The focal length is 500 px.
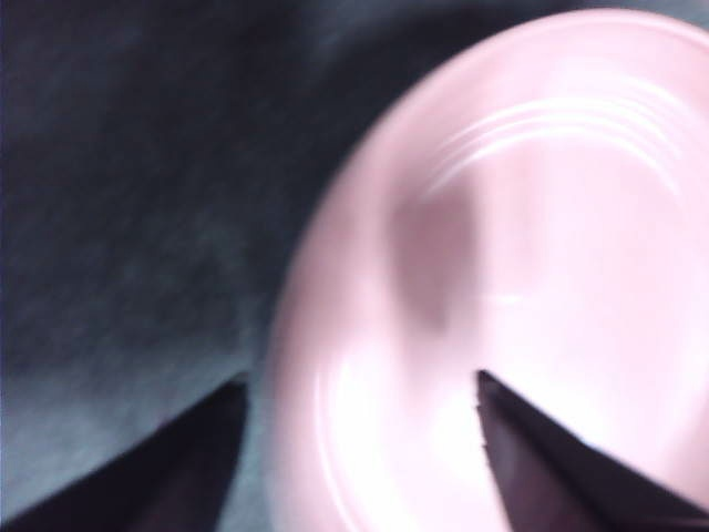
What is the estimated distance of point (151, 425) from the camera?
133 mm

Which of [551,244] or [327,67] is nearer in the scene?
[327,67]

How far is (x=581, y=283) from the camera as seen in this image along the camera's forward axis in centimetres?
18.7

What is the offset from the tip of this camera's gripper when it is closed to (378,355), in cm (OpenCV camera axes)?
(0.4, -0.1, 3.7)

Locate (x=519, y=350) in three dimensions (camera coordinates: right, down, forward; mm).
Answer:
(55, 30, 178)

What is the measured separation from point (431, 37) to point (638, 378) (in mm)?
144

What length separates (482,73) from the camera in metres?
0.166

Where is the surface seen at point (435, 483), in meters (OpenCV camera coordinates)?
(0.024, 0.071, 0.165)

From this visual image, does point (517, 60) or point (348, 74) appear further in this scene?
point (517, 60)

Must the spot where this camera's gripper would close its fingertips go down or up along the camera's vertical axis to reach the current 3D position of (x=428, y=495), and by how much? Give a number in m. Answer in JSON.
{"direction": "down", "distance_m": 0.044}

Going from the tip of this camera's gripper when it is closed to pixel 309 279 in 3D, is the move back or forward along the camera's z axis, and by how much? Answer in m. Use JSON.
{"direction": "forward", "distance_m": 0.024}

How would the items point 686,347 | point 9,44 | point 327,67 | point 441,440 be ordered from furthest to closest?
point 686,347, point 441,440, point 327,67, point 9,44

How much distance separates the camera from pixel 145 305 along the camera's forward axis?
130 mm

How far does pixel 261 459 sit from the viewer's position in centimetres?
14.7

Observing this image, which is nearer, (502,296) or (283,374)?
(283,374)

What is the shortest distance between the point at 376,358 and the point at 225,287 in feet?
0.174

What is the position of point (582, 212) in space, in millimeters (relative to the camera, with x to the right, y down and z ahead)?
(81, -20, 186)

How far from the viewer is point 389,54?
5.96 inches

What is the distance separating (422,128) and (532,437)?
0.104 m

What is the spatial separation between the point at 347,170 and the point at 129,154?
58 millimetres

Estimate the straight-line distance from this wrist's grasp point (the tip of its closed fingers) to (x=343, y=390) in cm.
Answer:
3.4

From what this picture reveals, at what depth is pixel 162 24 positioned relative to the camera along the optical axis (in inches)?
4.94

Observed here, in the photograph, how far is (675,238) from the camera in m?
0.192

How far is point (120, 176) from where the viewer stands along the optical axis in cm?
12.5

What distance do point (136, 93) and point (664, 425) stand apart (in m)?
0.208

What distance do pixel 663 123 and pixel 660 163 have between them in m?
0.015

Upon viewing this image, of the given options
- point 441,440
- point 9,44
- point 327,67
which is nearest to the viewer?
point 9,44
